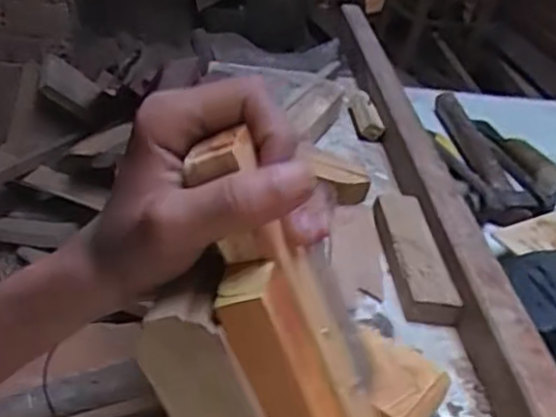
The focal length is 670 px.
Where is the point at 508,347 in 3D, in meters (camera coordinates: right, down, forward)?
(0.163, 0.101, 0.513)

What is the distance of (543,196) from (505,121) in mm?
326

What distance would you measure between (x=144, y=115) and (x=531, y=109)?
971 millimetres

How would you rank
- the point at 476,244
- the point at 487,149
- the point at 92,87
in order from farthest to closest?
the point at 92,87, the point at 487,149, the point at 476,244

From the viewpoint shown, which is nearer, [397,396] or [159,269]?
[159,269]

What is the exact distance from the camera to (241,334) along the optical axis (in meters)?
0.24

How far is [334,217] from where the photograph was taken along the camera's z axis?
0.72 meters

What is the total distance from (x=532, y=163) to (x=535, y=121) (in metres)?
0.27

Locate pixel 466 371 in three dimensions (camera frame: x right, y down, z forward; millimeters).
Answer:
(148, 131, 564)

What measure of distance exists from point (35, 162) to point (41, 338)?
154.1 centimetres

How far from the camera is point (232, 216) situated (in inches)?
9.04

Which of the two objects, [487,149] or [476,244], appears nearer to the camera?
[476,244]

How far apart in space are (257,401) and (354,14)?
1.07 metres

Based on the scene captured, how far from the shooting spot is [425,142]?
2.645ft

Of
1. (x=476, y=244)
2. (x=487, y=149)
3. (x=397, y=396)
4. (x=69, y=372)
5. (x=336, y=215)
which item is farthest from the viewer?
(x=69, y=372)

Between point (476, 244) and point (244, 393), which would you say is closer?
point (244, 393)

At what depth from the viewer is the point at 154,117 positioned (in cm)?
25.4

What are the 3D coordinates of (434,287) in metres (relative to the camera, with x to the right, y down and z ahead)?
(0.133, 0.070, 0.612)

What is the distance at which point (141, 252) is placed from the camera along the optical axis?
0.24m

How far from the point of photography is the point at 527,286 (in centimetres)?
62.6

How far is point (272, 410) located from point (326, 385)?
0.02 metres

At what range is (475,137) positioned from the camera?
978mm

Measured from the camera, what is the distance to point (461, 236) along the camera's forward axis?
2.127 ft
